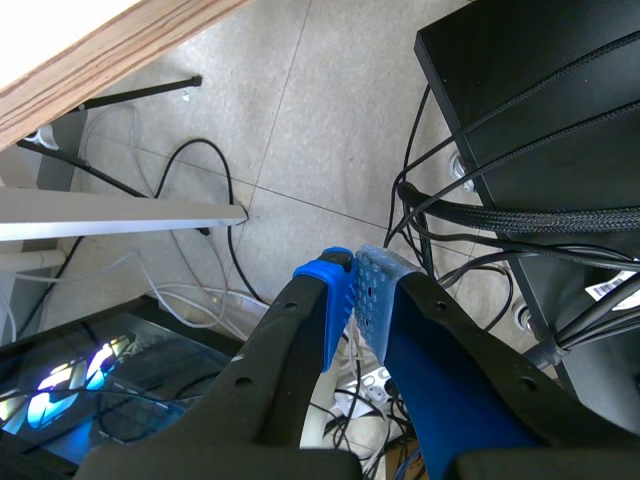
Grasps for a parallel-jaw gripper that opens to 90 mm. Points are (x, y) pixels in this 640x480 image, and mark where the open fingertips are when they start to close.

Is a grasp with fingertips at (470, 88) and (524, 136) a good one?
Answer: Yes

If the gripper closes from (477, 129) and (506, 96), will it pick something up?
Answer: No

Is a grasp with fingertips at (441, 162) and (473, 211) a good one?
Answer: No

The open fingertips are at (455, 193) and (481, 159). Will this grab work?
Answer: No

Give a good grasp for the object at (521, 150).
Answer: [[500, 139], [515, 173]]

